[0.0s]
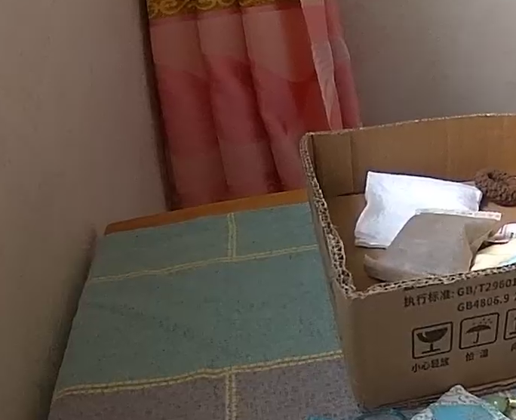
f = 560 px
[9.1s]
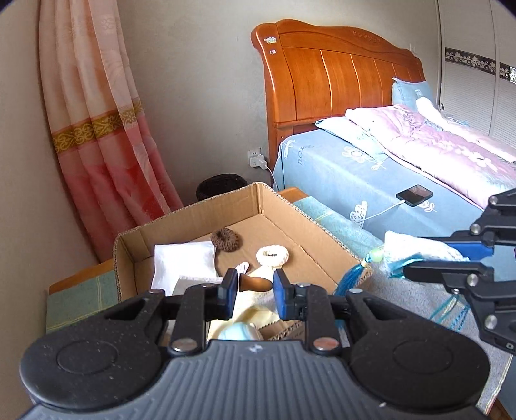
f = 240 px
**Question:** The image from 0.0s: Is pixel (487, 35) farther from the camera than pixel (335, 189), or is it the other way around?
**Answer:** Pixel (487, 35)

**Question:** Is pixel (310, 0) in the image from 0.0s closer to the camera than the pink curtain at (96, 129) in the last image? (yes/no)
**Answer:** No

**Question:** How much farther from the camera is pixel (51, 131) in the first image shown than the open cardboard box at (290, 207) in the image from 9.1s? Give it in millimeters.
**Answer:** 104 millimetres

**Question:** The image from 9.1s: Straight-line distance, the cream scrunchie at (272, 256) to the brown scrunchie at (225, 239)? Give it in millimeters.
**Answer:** 83 millimetres

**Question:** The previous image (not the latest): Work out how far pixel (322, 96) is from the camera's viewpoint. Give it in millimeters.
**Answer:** 887 millimetres

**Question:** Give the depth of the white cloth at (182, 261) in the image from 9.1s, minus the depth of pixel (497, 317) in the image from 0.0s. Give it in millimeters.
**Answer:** 76 millimetres

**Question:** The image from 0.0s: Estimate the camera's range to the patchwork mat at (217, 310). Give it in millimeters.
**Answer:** 375 millimetres

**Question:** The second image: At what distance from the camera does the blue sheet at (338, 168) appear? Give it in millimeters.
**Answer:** 843 millimetres

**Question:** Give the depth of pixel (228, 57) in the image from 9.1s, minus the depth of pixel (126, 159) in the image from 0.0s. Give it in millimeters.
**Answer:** 305 millimetres

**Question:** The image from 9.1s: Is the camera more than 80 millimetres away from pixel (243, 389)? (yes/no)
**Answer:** No

